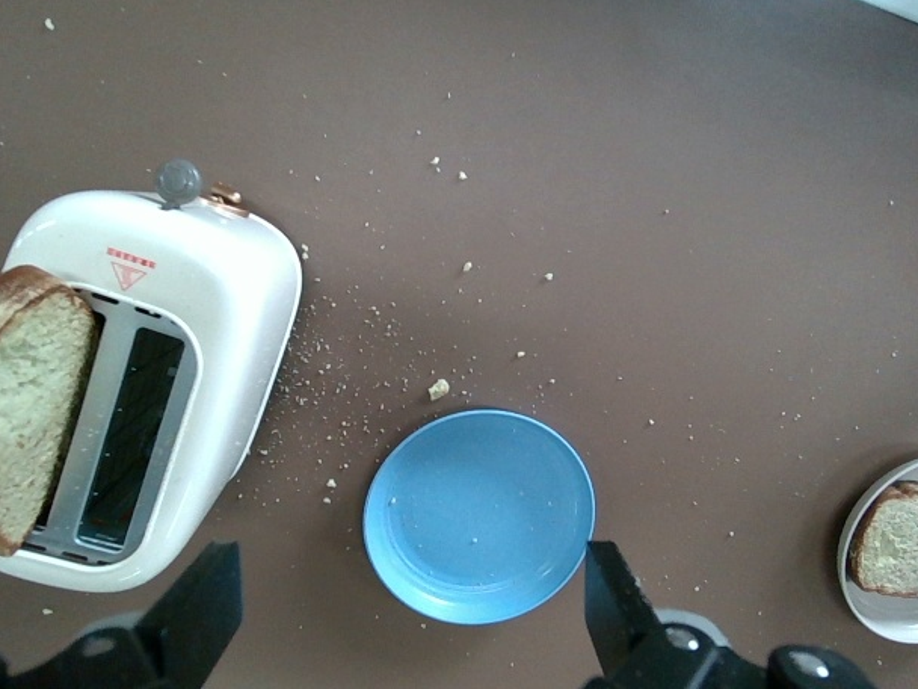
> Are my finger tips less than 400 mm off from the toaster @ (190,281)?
Yep.
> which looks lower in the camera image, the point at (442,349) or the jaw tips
The jaw tips.
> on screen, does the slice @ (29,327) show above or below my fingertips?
Above.
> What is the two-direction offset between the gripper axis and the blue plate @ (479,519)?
Right by 33 mm / down by 131 mm.
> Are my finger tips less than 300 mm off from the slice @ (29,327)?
Yep.
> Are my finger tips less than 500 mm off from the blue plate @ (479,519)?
Yep.
